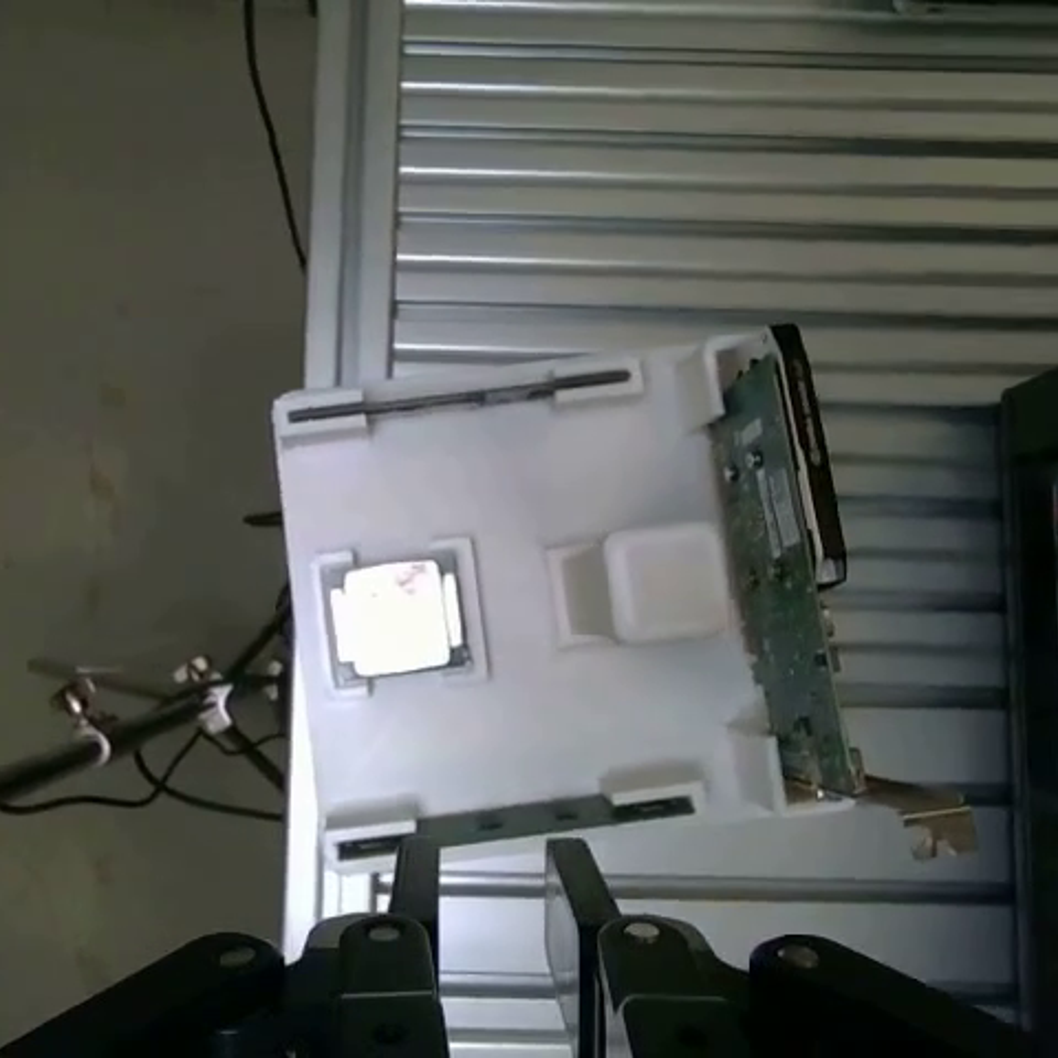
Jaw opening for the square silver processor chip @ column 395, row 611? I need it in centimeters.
4.9 cm
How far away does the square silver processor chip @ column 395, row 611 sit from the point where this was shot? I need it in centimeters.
34.0 cm
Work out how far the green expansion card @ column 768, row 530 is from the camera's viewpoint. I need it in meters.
0.308 m
